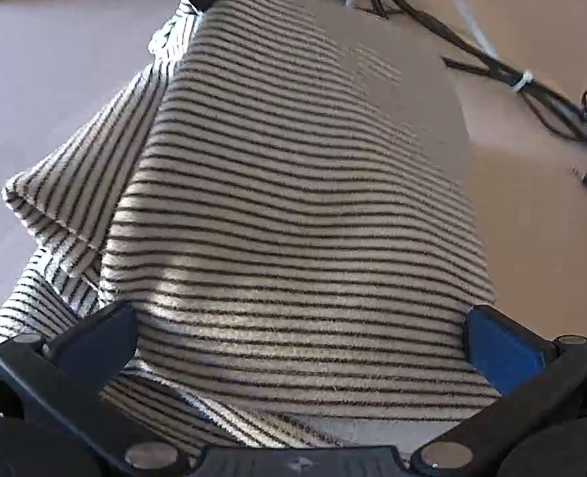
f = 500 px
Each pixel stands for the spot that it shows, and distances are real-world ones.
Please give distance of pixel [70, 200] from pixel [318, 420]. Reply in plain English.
Looks like 86mm.
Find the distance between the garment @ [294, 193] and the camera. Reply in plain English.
That's 143mm.
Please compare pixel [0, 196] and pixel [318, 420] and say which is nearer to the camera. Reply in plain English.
Pixel [318, 420] is in front.
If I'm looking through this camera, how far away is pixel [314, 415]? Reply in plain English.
The depth is 118mm.
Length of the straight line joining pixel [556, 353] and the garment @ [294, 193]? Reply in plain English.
About 84mm, straight-line.
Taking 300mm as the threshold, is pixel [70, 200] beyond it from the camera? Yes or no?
No.
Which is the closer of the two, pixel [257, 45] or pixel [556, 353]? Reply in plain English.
Looks like pixel [556, 353].
